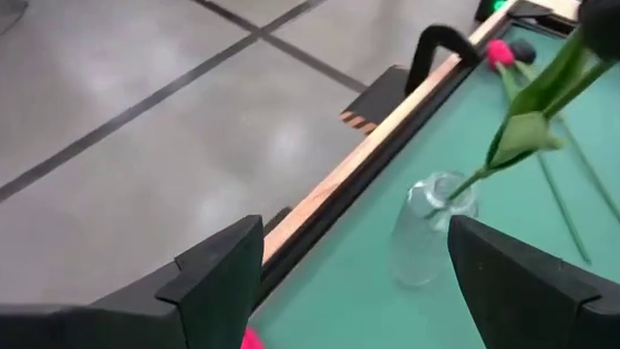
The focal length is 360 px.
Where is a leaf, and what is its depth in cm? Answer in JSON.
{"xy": [526, 136], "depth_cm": 14.9}
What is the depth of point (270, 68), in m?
1.924
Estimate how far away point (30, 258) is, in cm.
129.9
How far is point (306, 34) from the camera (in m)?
2.104
